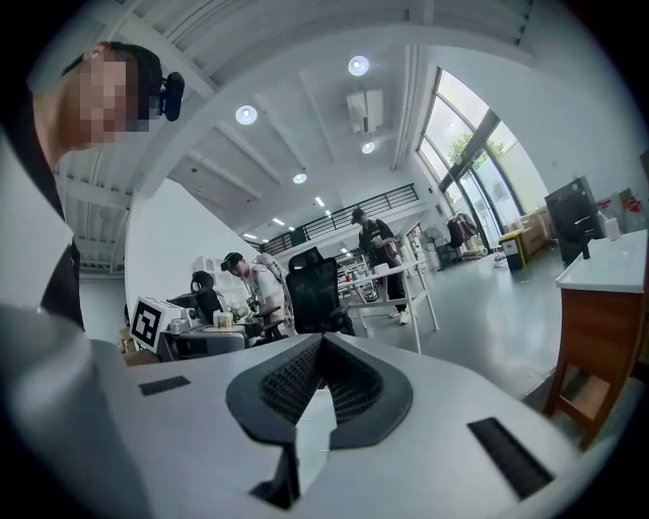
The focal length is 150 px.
Prompt: From where this photo was taken, how far away is the surface at (225, 288) in m?
Response: 2.77 metres.

Prompt: Estimate the distance between the camera and the surface at (381, 187). Report lengths in m.
Response: 6.19 metres.

Prompt: Which is nearer to the camera, would you say: the surface at (446, 262) or the surface at (248, 213)?
Response: The surface at (446, 262).

Prompt: How far does the surface at (293, 175) lie from the point of view of this shot in m?
Response: 6.83 metres.

Prompt: I'd like the distance from the camera to the surface at (319, 167). Report lengths in m.
Response: 6.72 metres.

